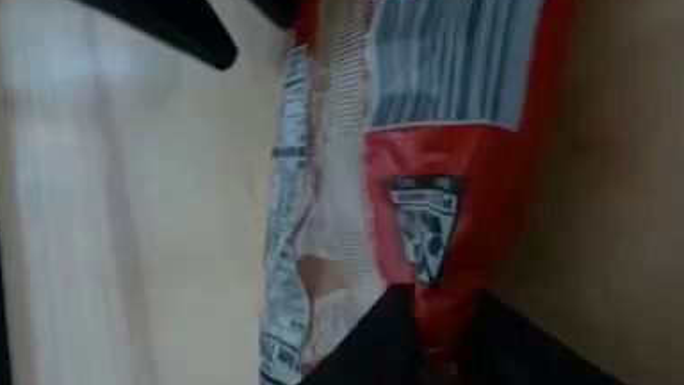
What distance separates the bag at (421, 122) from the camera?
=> ~10.2cm
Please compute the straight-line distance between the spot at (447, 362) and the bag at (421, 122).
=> ~4.2cm
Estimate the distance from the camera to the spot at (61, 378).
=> ~35.1cm
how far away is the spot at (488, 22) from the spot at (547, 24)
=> ~1.0cm
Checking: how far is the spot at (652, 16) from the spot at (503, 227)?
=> ~4.2cm
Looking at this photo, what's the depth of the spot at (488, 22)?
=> ~9.5cm
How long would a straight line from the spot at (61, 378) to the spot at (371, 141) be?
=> ~31.9cm
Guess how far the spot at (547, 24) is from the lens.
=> ~9.2cm
